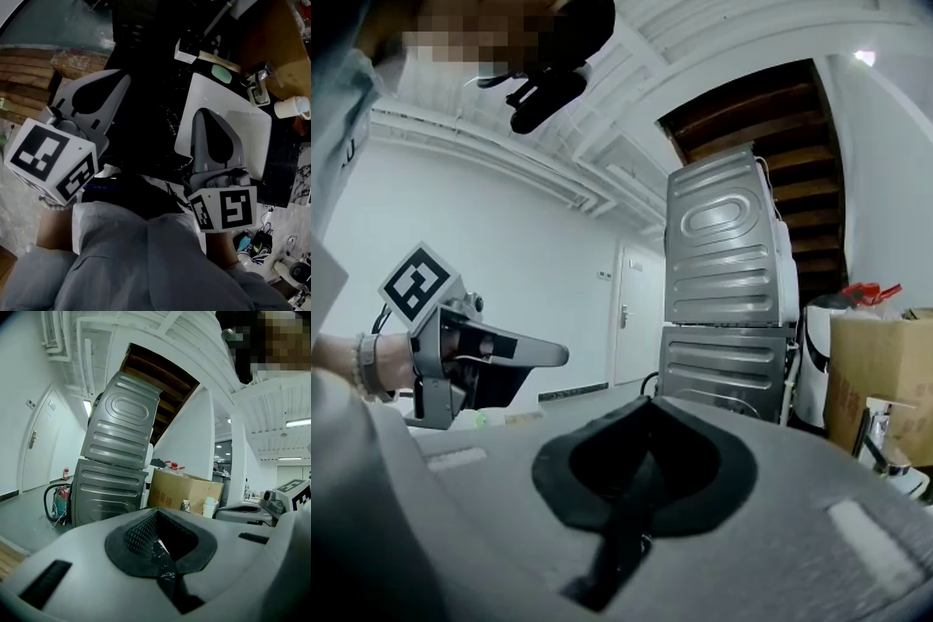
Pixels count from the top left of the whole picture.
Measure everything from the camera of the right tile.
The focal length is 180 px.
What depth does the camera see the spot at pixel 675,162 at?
4.6ft
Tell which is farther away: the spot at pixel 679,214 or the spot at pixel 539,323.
the spot at pixel 539,323
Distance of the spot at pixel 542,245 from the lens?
6.1ft
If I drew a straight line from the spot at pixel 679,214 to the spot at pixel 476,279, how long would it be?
5.7ft
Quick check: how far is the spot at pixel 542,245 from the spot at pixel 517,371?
6.6ft
